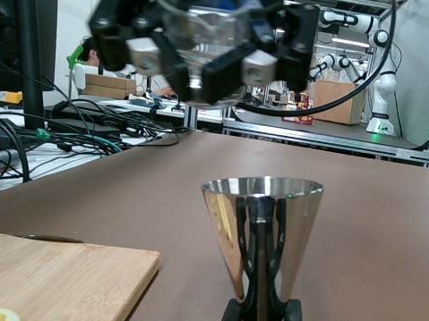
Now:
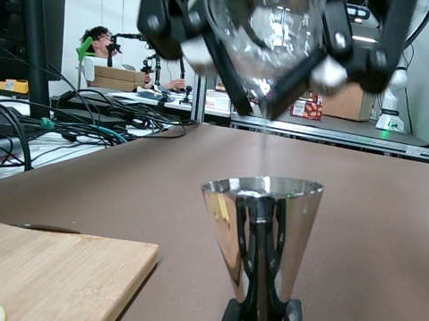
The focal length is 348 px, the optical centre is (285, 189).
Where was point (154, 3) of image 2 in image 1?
moved
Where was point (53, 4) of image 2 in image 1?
[46, 16]
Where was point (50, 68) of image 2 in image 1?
[44, 79]
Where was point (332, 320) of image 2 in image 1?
[326, 319]
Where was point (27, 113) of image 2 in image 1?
[21, 124]
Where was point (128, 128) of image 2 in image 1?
[122, 137]
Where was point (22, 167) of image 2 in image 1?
[21, 179]
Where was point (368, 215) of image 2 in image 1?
[359, 219]
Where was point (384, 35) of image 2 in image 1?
moved
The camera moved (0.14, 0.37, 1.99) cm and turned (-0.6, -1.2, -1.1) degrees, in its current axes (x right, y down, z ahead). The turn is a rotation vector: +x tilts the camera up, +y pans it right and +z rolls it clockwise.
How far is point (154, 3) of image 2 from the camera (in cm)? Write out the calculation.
Match in image 1: it moved, so can't triangulate
Depth by eye ≈ 19.8 cm
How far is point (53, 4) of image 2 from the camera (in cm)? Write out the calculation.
Match in image 1: (46, 16)
Lens distortion: small
Corrected for the turn = (46, 16) rotated by (0.6, 1.2, 1.1) degrees = (59, 9)
Disparity in x = 59 - 53 = 6 px, too small to triangulate
Depth by eye ≈ 91.1 cm
